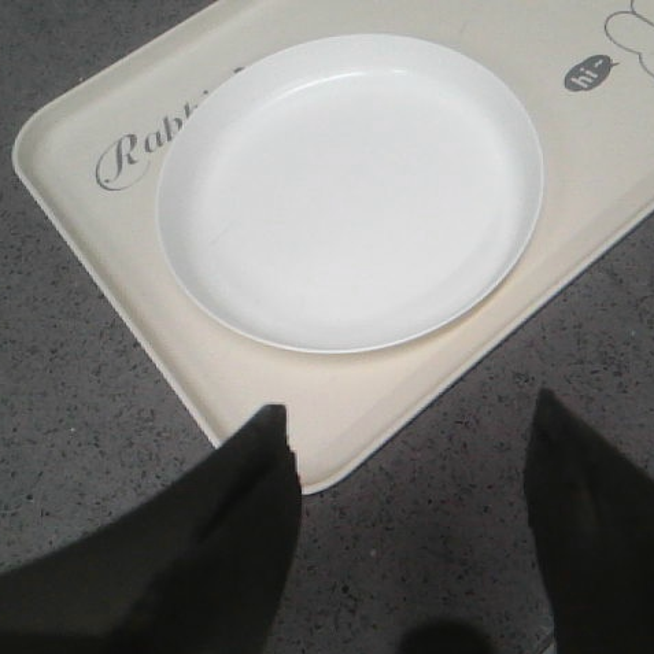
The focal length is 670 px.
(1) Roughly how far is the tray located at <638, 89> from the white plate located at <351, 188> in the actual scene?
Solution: 15.8 cm
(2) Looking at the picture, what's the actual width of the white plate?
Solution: 18.4 cm
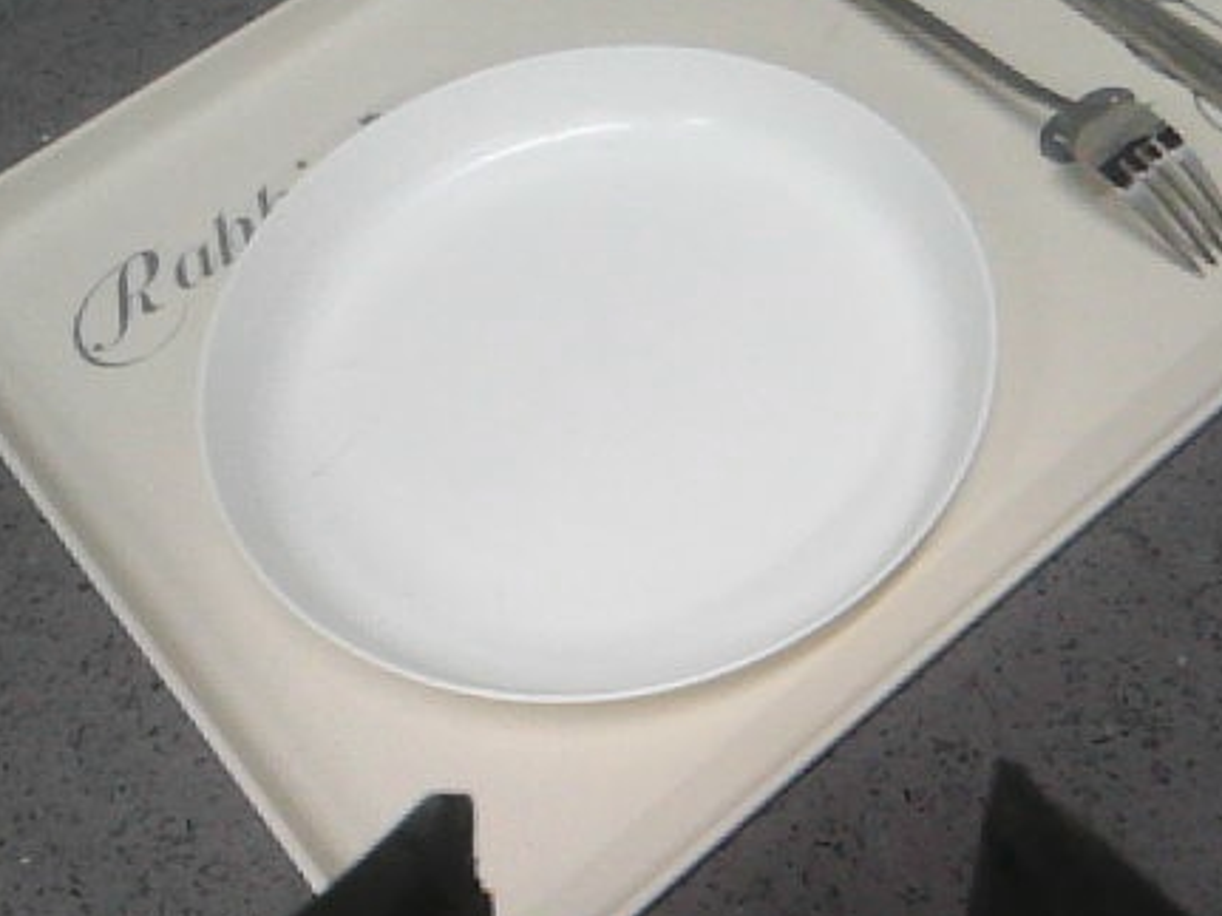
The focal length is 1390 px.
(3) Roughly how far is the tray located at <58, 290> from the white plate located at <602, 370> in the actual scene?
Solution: 15.1 cm
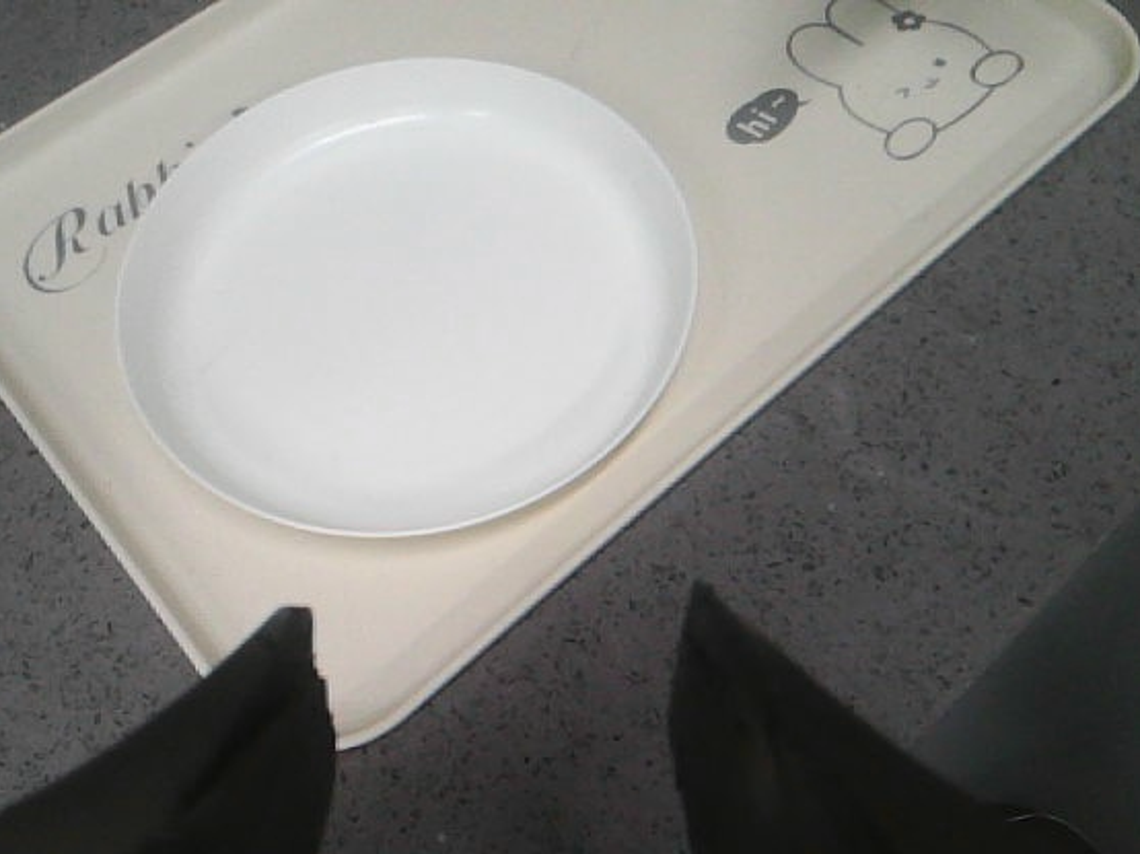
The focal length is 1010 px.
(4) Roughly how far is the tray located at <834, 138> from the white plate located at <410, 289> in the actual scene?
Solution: 15.7 cm
